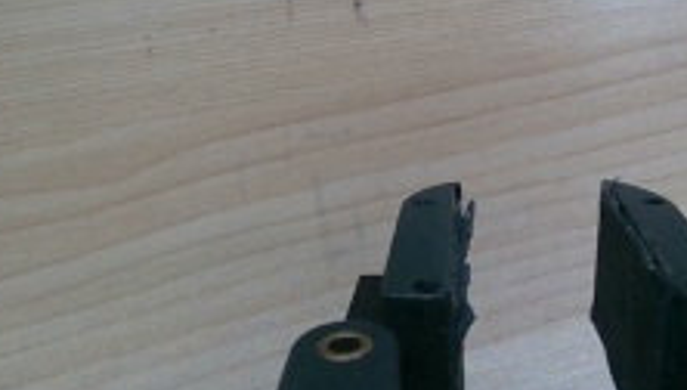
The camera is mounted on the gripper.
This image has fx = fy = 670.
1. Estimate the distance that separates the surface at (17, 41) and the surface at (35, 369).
The surface at (35, 369) lies at a distance from the surface at (17, 41) of about 10.7 centimetres.
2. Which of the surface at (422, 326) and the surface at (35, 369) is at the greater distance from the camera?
Measured from the camera, the farther of the surface at (422, 326) and the surface at (35, 369) is the surface at (35, 369).
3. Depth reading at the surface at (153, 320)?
In camera coordinates, the surface at (153, 320) has a depth of 16.5 centimetres.
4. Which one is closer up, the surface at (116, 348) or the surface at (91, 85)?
For the surface at (116, 348) versus the surface at (91, 85), closer to the camera is the surface at (116, 348).
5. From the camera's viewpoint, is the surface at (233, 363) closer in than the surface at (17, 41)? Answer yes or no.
Yes
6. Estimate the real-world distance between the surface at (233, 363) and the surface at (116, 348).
The distance from the surface at (233, 363) to the surface at (116, 348) is 2.7 centimetres.
